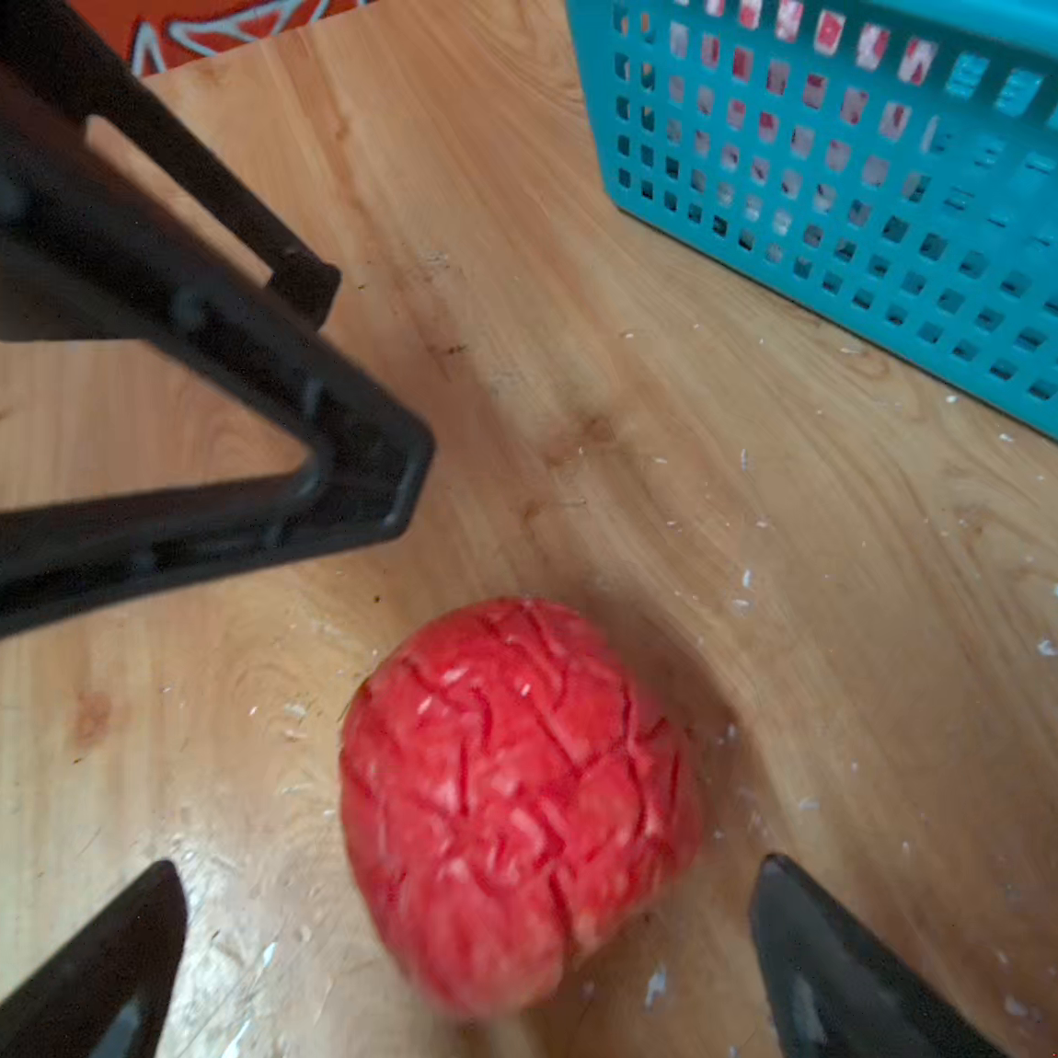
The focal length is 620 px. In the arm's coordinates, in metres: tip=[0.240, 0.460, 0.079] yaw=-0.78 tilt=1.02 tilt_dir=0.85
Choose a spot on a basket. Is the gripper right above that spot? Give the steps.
Basket: at (1057, 193)
Going straight down, the gripper lands at: (476, 892)
Offset right in the picture ≈ 0.129 m
Offset up in the picture ≈ 0.125 m
Picture right, in the arm's axes = (cos(yaw), sin(yaw)) = (cos(-0.78), sin(-0.78)) = (0.711, -0.703)
Picture up, in the arm's axes = (-sin(yaw), cos(yaw)) = (0.703, 0.711)
Move = offset right × picture right + offset up × picture up = 0.129 × (0.711, -0.703) + 0.125 × (0.703, 0.711) = (0.180, -0.002) m
Goal = tip + move = (0.240, 0.460) + (0.180, -0.002) = (0.420, 0.458) m
Distance to move = √(0.180² + (-0.002)²) = 0.180 m
Lined up (within 0.02 m)? 0.180 ≥ 0.02, so no
